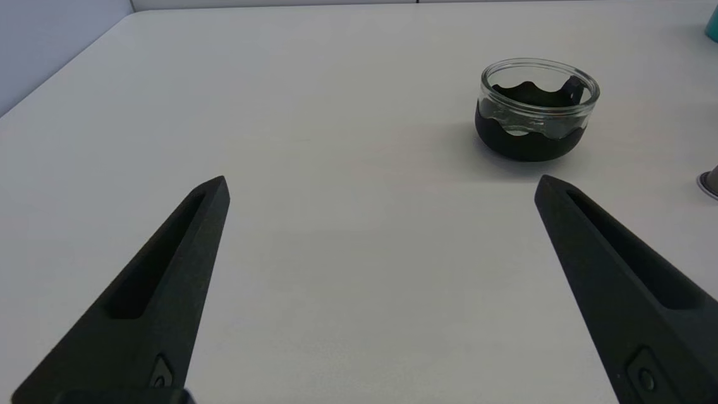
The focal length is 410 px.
Range to the spot at <413, 24>? Tell me briefly. I'd estimate 22 inches.
Checking: how far is the spot at <336, 162> from my camera right now? Tell me briefly. About 14 inches from the camera.
What's the depth to the spot at <172, 35>? Tell me briefly. 22 inches.
